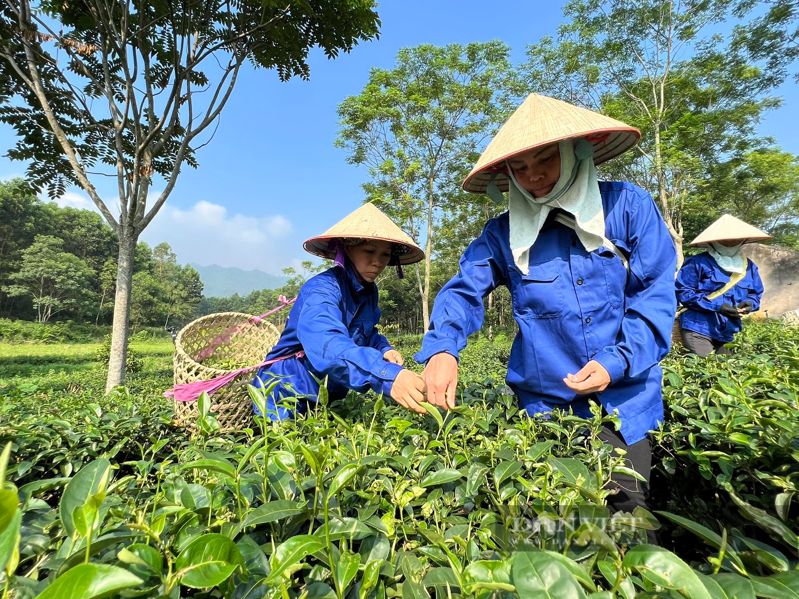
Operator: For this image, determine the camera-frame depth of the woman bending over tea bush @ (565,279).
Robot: 114.2 cm
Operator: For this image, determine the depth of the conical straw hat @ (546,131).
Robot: 107.5 cm
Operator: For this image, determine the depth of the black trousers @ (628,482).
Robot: 101.0 cm
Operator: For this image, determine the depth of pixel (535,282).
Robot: 116.9 cm
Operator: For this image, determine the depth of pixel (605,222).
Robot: 114.2 cm
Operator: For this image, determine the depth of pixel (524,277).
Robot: 118.4 cm
